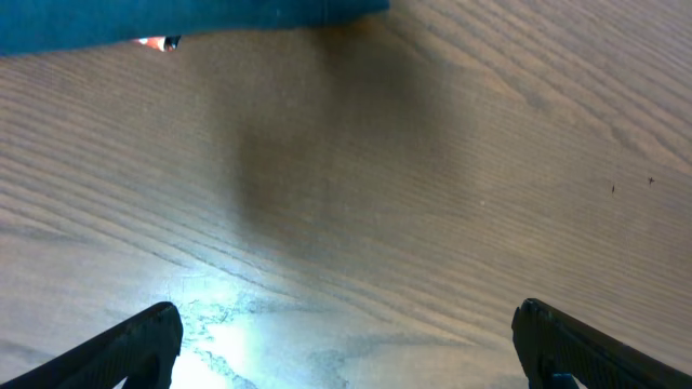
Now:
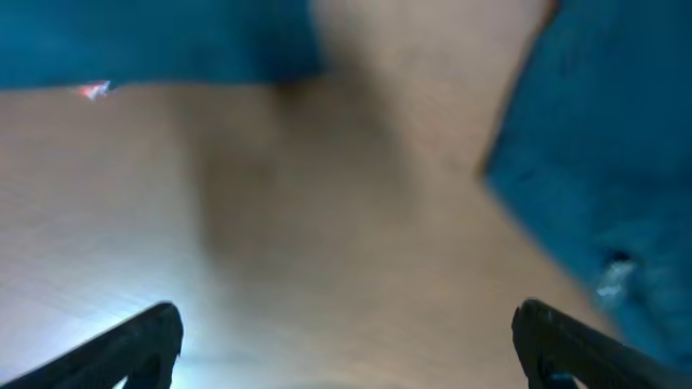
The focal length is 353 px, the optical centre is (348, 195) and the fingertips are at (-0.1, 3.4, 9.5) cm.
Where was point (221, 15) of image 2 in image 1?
out of view
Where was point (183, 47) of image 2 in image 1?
out of view
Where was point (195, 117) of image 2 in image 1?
[249, 66]
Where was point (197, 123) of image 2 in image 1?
[252, 73]
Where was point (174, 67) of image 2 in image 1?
[227, 14]
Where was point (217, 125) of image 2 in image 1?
[272, 75]
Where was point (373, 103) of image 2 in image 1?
[435, 40]
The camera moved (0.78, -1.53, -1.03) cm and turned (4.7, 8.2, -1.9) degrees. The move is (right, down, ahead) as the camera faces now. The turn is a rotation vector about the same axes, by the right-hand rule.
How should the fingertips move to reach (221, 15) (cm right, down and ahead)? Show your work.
Match in image 1: out of view, so can't triangulate
Estimated depth ≈ 22.0 cm
Right of the camera = (x − centre x) × depth / focal length = (221 − 348) × 22.0 / 353 = -7.9 cm
Down from the camera = (y − centre y) × depth / focal length = (15 − 195) × 22.0 / 353 = -11.2 cm
From the fingertips = (right, down, depth) − fingertips = (-7.9, -11.2, 22.0) − (-0.1, 3.4, 9.5) = (-7.8, -14.6, 12.5) cm
Between the fingers? no
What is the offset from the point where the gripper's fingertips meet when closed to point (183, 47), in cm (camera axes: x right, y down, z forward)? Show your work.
Match in image 1: out of view, so can't triangulate
Estimated depth ≈ 21.3 cm
Right of the camera ≈ -10.1 cm
Down from the camera ≈ -9.1 cm
From the fingertips = (right, down, depth) − fingertips = (-10.1, -9.1, 21.3) − (-0.1, 3.4, 9.5) = (-10.0, -12.5, 11.8) cm
Between the fingers? no
